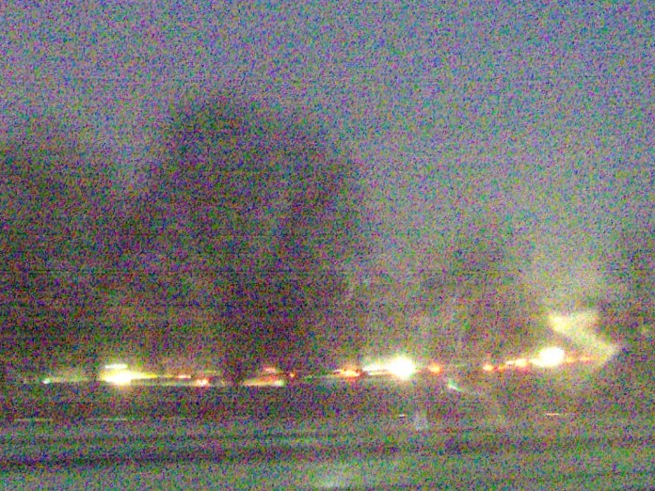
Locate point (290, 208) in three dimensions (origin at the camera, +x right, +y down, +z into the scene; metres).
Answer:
(-1.40, -1.27, 33.78)

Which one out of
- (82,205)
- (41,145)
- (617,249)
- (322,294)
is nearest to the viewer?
(82,205)

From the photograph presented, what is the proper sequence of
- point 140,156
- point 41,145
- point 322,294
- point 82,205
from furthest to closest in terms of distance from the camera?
point 140,156 > point 322,294 > point 41,145 > point 82,205

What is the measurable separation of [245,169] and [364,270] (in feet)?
21.8

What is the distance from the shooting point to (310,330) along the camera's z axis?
34.3 m

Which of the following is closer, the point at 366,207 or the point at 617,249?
the point at 366,207

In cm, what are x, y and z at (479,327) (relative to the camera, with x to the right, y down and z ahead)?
(998, 532, 6204)

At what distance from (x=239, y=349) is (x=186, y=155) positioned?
7.08m

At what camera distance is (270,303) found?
117 ft

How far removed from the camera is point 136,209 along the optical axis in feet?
102

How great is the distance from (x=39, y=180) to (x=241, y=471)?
25.6 meters

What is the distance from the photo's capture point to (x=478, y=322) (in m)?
61.8

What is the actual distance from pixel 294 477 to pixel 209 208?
31.4 m

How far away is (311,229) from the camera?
3298cm

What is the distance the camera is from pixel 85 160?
31.6 metres

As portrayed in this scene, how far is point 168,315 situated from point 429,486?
2785 cm

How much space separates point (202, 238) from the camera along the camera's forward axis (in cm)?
3674

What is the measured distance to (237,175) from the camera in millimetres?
32302

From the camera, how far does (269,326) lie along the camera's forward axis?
3566 cm

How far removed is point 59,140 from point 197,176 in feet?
15.4

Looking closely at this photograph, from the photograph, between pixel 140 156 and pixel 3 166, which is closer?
pixel 3 166

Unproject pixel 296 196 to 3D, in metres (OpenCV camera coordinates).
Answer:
(-1.18, -1.67, 33.75)

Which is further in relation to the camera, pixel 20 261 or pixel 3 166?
pixel 20 261
